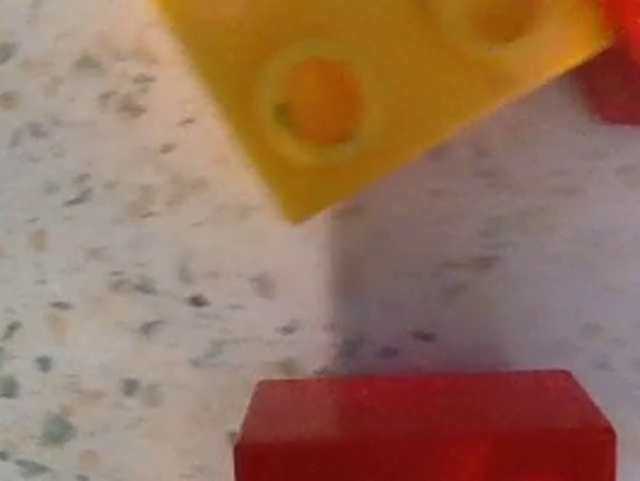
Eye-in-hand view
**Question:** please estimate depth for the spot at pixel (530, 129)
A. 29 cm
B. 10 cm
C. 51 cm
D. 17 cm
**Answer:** B

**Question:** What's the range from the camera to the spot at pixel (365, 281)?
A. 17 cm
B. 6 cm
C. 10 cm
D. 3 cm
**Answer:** C

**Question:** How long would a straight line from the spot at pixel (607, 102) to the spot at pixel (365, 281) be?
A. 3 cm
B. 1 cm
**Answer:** A

